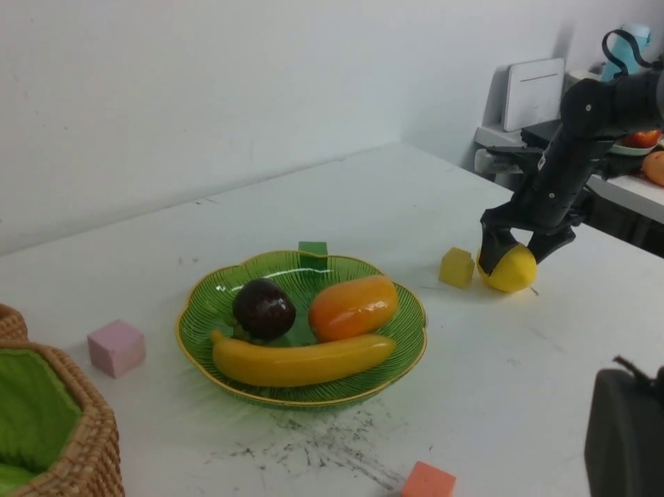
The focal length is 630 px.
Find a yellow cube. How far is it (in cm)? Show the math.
Pixel: (455, 270)
Endpoints: (452, 285), (462, 250)
Span in the image = √((462 - 452)² + (285 - 250)²) = 36 px
Physical span ≈ 4.8 cm
Depth = focal length × physical span / span in the image = 630 × 4.8 / 36 = 84.0 cm
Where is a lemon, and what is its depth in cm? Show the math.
Pixel: (514, 273)
Endpoints: (481, 276), (536, 263)
Span in the image = √((536 - 481)² + (276 - 263)²) = 57 px
Physical span ≈ 7.1 cm
Depth = focal length × physical span / span in the image = 630 × 7.1 / 57 = 78.5 cm
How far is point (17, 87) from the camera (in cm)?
65.7
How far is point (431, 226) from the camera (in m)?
0.950
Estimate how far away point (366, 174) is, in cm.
108.2
